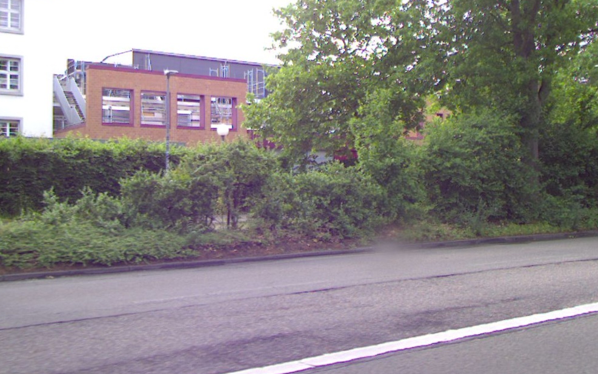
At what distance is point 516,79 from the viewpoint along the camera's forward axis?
18385mm

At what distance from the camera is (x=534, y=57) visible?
1839 cm

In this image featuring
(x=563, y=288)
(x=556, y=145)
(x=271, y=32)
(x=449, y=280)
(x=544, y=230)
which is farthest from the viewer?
(x=271, y=32)

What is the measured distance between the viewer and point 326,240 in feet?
41.8

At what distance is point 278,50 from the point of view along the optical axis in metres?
27.0

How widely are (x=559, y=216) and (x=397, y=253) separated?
8.52 meters

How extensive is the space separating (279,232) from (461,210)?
5920mm

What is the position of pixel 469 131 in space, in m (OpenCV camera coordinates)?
(4.69, -1.49, 17.18)

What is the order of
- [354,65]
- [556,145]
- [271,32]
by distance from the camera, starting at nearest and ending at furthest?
[556,145], [354,65], [271,32]

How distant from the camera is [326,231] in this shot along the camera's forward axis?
1334 centimetres

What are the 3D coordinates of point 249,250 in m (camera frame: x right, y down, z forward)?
(-0.97, 1.17, 11.57)

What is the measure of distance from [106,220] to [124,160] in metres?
9.60

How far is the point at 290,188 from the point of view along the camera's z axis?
13980 mm

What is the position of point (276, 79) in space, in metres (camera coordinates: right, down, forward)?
(-0.96, -4.26, 24.55)

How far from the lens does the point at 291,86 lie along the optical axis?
82.8 feet

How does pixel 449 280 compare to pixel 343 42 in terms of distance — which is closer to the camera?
pixel 449 280

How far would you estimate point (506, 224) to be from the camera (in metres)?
16.7

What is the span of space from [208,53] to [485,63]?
44512 millimetres

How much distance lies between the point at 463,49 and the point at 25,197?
1382 cm

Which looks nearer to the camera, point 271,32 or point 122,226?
point 122,226

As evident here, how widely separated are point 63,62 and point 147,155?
3794 cm

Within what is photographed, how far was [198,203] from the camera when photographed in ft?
39.3

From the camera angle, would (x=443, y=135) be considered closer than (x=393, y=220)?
No
